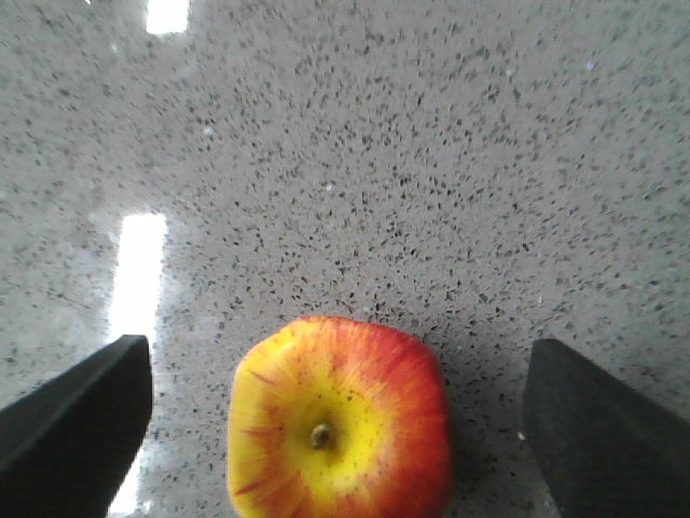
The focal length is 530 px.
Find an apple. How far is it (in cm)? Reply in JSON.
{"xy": [339, 426], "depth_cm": 14.4}
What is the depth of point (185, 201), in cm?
23.4
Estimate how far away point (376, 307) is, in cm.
21.2
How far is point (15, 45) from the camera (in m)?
0.268
